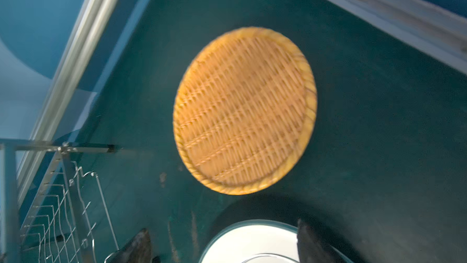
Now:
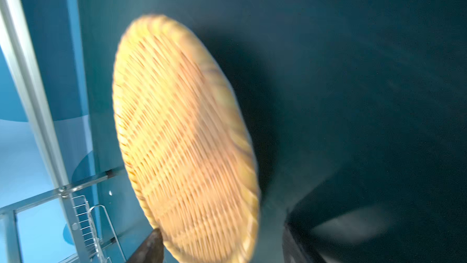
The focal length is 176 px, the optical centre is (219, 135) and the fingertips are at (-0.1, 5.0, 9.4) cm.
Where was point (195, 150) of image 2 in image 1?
[258, 108]
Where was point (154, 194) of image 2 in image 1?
[197, 146]
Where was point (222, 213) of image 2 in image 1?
[277, 141]
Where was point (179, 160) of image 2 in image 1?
[236, 117]
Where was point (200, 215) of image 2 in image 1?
[251, 152]
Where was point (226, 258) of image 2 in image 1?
[276, 168]
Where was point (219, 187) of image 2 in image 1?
[278, 125]
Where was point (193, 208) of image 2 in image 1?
[243, 149]
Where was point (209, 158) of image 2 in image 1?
[273, 109]
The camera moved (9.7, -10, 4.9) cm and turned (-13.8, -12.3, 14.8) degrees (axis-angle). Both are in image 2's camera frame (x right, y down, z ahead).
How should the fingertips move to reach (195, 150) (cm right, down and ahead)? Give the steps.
In image 1: (258, 108)
Lens distortion: small
Without the rotation = (258, 108) rotated by (13.8, 12.3, -14.8) degrees = (289, 42)
Parallax in y = 42 - 150 = -108 px
Pixels from centre = 42 - 135 = -93 px
Depth = (focal length * move down - pixels from centre * move ahead) / parallax = (176 * (-10) - (-93) * 4.9) / (-108) = (-1760 - (-455.7)) / (-108) = -1304.3 / (-108) = 12.1 cm
Right of the camera = (x - centre x) * depth / focal length = (195 - 219) * 12.1 / 176 = -1.6 cm
Down from the camera = (y - centre y) * depth / focal length = (150 - 135) * 12.1 / 176 = 1.0 cm
Offset = (right, down, depth) - fingertips = (-1.6, 1.0, 12.1) - (-0.1, 5.0, 9.4) = (-1.5, -4.0, 2.7) cm
Would closing now pinch that exact spot? no
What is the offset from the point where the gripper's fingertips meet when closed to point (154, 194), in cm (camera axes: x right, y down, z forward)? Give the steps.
In image 1: (197, 146)
Lens distortion: small
Without the rotation = (197, 146) rotated by (13.8, 12.3, -14.8) degrees = (233, 104)
Parallax in y = 104 - 194 = -90 px
Pixels from centre = 104 - 135 = -31 px
Depth = (focal length * move down - pixels from centre * move ahead) / parallax = (176 * (-10) - (-31) * 4.9) / (-90) = (-1760 - (-151.9)) / (-90) = -1608.1 / (-90) = 17.9 cm
Right of the camera ≈ -6.6 cm
Down from the camera ≈ 5.6 cm
Offset = (right, down, depth) - fingertips = (-6.6, 5.6, 17.9) - (-0.1, 5.0, 9.4) = (-6.5, 0.6, 8.5) cm
Would closing now pinch that exact spot? no
